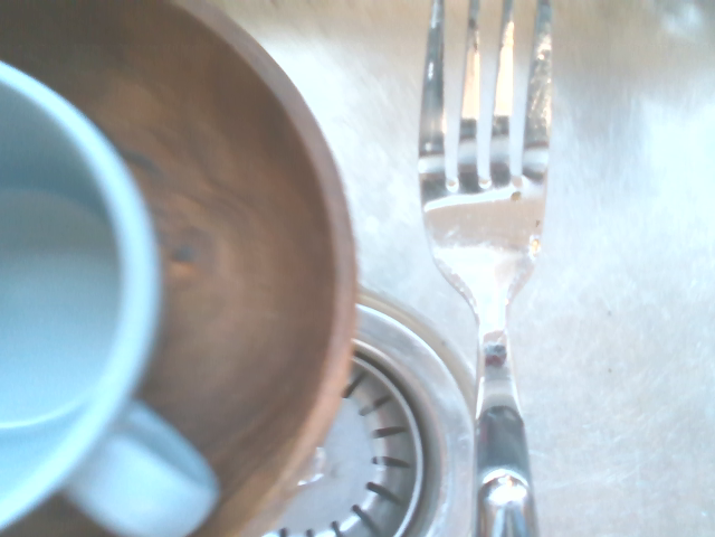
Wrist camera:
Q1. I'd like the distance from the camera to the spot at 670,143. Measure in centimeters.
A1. roughly 21.7cm

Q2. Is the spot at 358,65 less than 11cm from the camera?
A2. no

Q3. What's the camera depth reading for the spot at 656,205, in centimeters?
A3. roughly 21.6cm

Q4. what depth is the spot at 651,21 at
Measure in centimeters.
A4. roughly 21.7cm

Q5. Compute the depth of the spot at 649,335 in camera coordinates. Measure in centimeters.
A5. roughly 21.3cm

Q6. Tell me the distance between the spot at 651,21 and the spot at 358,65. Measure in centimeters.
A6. roughly 9.6cm

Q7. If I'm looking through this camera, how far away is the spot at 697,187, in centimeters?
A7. roughly 21.7cm

